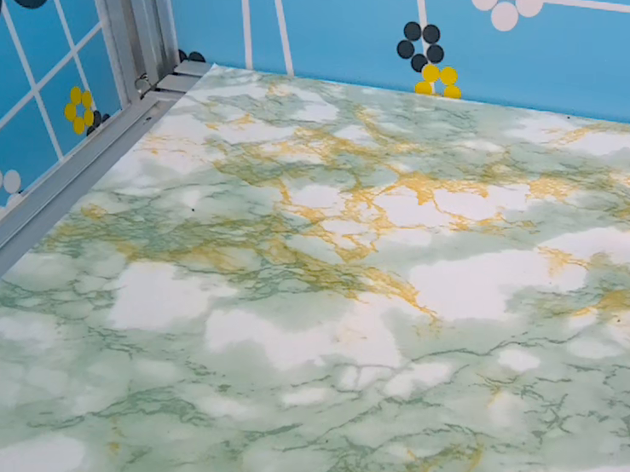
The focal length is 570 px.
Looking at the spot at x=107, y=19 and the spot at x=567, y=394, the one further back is the spot at x=107, y=19.
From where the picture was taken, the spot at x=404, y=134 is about 15.1 inches away.
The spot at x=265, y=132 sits 15.2 inches from the camera.
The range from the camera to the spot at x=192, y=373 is 9.5 inches.
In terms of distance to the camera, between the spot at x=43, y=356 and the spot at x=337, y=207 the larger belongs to the spot at x=337, y=207.
